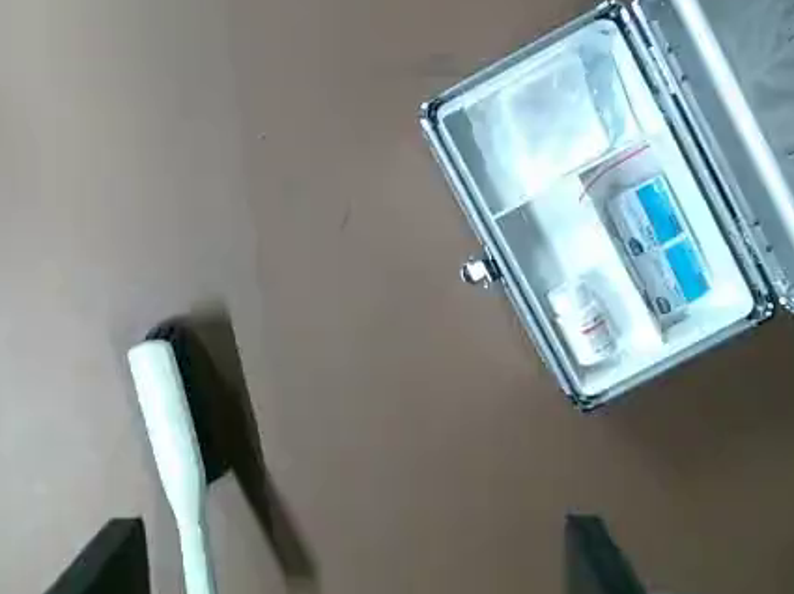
Prompt: Sideways distance, fingertips to the small white bottle? A rough figure will do.
Response: Right: 136 millimeters

Prompt: Would a 200 millimeters advance of the TCP along its approach vector fall short of the small white bottle? Reply YES or NO.
Response: YES

